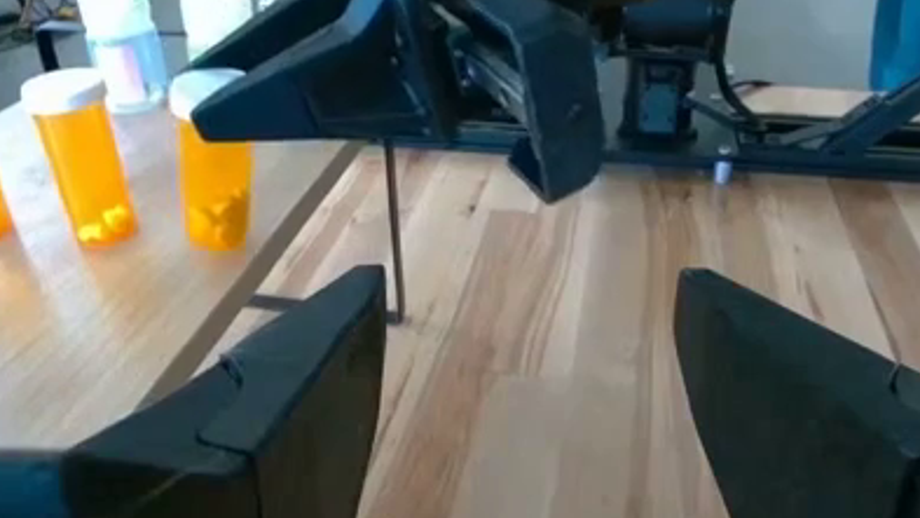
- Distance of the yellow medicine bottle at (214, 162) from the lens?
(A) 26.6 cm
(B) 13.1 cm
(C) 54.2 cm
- (A) 26.6 cm
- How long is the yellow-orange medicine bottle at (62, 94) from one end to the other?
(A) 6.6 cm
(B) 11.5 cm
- (A) 6.6 cm
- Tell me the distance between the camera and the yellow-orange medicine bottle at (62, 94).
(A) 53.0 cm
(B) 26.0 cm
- (B) 26.0 cm
